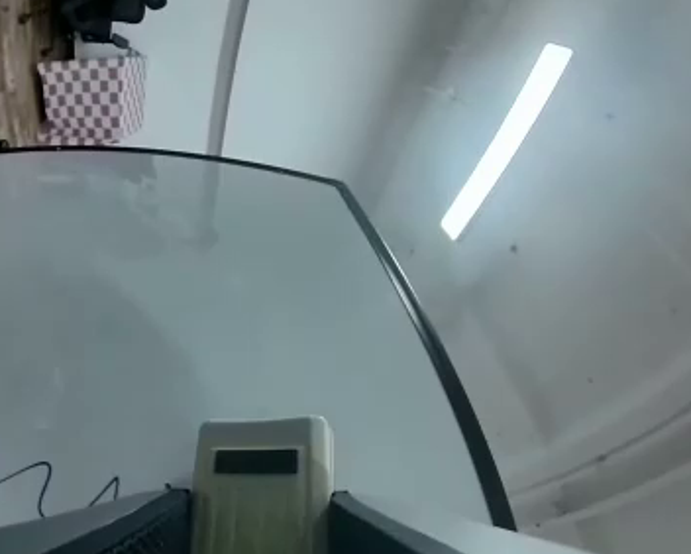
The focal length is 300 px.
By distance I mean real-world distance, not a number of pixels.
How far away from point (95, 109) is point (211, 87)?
0.92 m

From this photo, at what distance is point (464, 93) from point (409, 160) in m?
0.76

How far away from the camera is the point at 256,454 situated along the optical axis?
8.5cm

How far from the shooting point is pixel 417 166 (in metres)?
2.76

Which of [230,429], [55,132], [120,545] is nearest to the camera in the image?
[120,545]

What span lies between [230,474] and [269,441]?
1.8 cm

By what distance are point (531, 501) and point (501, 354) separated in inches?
40.01

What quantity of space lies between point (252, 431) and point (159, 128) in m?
2.97

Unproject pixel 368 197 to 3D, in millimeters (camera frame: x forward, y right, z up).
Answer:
(3156, 242, 819)

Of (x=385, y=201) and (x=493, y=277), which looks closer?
(x=493, y=277)

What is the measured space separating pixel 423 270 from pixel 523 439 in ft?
5.42

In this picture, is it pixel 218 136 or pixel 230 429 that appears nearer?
pixel 230 429

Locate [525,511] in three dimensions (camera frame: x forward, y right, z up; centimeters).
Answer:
(150.8, 129.1, -143.3)

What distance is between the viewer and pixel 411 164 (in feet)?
9.21

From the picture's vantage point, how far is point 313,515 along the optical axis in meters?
0.07

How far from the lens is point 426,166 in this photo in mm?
2675

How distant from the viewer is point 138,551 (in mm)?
44

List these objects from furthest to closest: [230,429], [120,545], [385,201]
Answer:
[385,201] > [230,429] > [120,545]

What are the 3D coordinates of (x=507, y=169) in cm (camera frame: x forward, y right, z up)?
(153.0, 84.5, 56.9)

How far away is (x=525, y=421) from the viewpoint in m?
1.76

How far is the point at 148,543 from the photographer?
0.153 ft

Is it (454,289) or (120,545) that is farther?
(454,289)

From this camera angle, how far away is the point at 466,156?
7.725 feet
